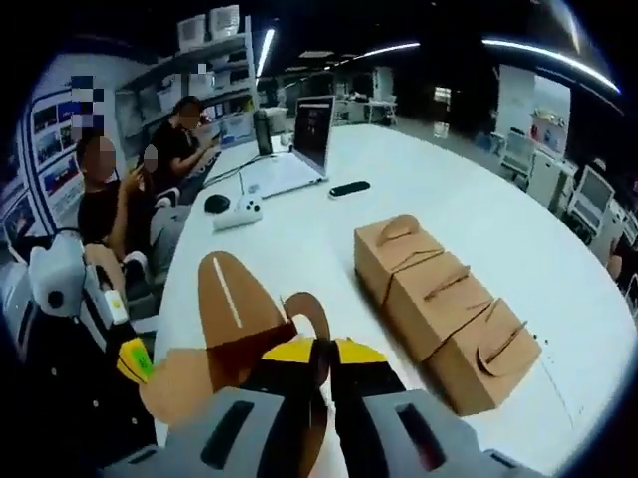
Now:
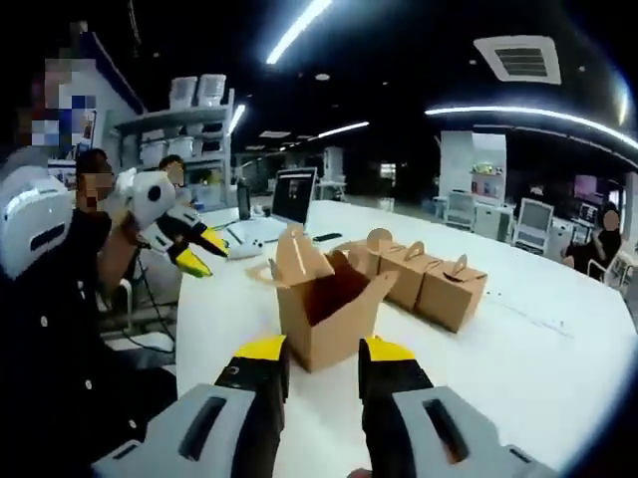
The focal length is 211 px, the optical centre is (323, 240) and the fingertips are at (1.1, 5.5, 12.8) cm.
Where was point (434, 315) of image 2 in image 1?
[446, 387]
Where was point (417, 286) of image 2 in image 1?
[433, 346]
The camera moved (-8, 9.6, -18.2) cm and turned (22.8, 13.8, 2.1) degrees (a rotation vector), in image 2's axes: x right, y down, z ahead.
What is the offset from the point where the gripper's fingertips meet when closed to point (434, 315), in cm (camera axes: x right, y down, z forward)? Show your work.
Match in image 1: (446, 387)
Lens distortion: too large to triangulate
Depth by eye ~ 30.8 cm
Right of the camera ~ 18.9 cm
Down from the camera ~ 12.8 cm
From the fingertips = (right, down, depth) - fingertips = (18.9, 12.8, 30.8) - (1.1, 5.5, 12.8) = (17.8, 7.3, 18.0) cm
Between the fingers? no
